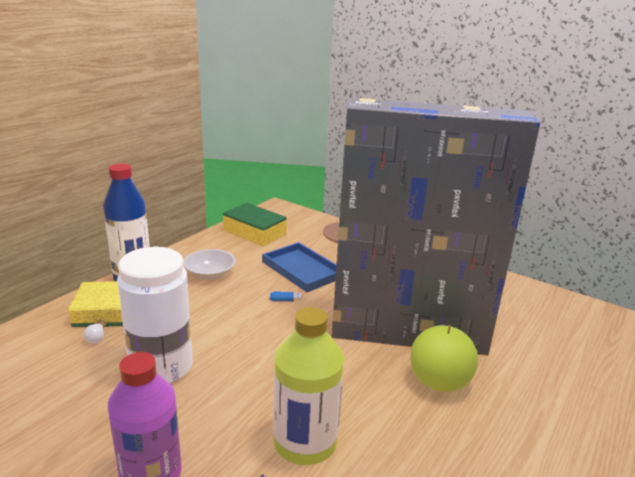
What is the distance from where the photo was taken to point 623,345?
2.493ft

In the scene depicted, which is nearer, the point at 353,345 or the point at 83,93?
the point at 353,345

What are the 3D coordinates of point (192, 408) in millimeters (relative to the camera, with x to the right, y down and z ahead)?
(-137, 187, 618)

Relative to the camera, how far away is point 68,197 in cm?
101.4

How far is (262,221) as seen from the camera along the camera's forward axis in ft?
3.213

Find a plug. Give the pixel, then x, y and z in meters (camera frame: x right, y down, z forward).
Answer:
(285, 296), at (-0.047, 0.084, 0.814)

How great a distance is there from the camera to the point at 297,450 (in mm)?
548

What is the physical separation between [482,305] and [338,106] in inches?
27.29

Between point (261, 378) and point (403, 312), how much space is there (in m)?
0.195

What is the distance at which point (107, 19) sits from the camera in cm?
97.8

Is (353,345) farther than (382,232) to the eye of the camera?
Yes

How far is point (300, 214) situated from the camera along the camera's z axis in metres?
1.103

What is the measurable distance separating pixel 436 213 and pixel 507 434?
0.254m

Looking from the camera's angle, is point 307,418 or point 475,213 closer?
point 307,418

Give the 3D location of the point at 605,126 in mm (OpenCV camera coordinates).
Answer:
(495, -192, 964)

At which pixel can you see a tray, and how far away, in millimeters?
(301, 266), 908 millimeters

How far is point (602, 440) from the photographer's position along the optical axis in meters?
0.603

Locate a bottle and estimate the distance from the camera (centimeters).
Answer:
(308,391), 51.4 centimeters

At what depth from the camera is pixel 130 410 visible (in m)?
0.475

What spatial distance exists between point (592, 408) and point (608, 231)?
479 millimetres
